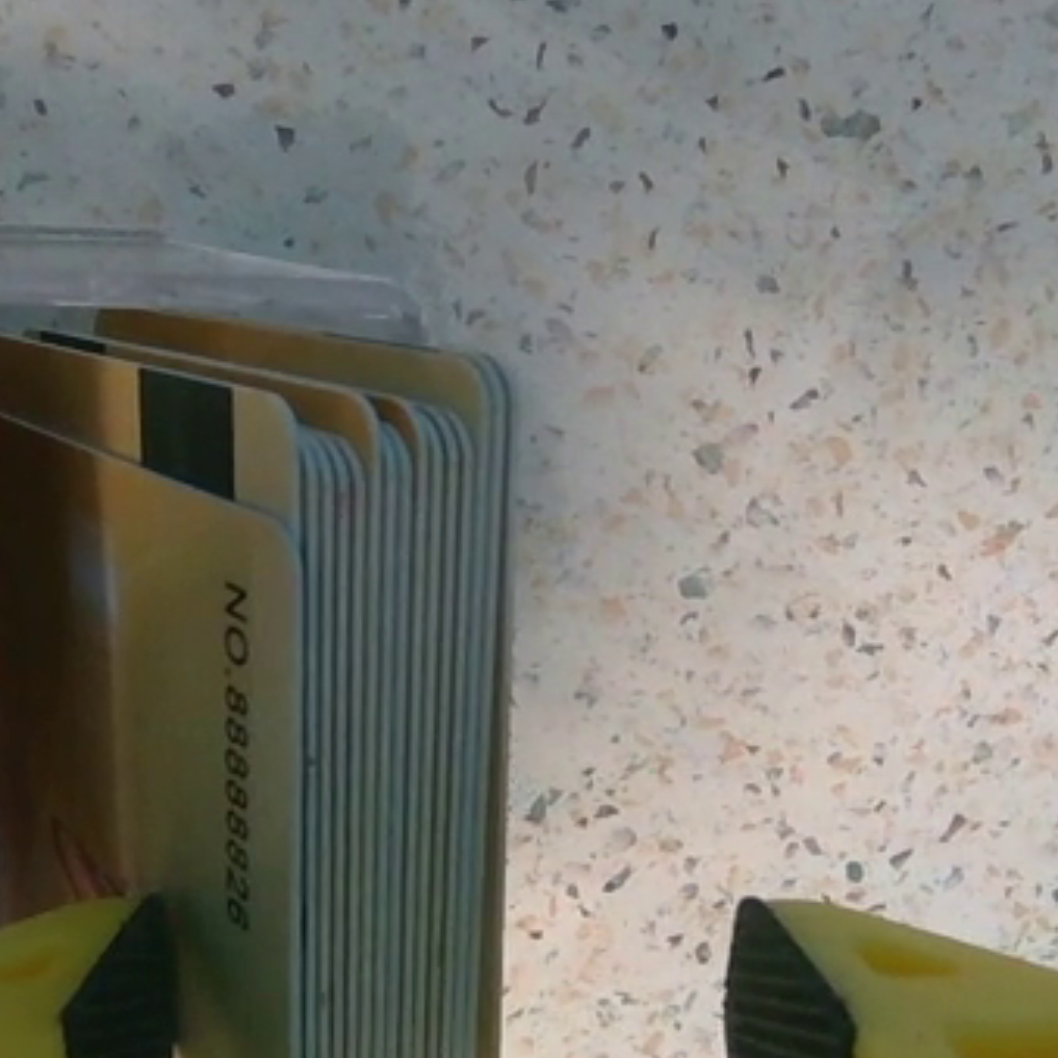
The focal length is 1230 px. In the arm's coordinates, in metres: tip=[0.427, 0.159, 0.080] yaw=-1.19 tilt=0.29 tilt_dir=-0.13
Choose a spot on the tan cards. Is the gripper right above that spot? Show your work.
Tan cards: pixel (213, 681)
Going straight down, the gripper lands at: (453, 959)
Offset right in the image ≈ -0.017 m
Offset up in the image ≈ 0.026 m
Image right, in the arm's axes = (cos(yaw), sin(yaw)) = (cos(-1.19), sin(-1.19)) = (0.372, -0.928)
Image up, in the arm's axes = (-sin(yaw), cos(yaw)) = (0.928, 0.372)
Move = offset right × image right + offset up × image up = -0.017 × (0.372, -0.928) + 0.026 × (0.928, 0.372) = (0.018, 0.025) m
Goal = tip + move = (0.427, 0.159) + (0.018, 0.025) = (0.445, 0.184) m
Length of the move = √(0.018² + 0.025²) = 0.031 m
Lined up (within 0.02 m)? 0.031 ≥ 0.02, so no
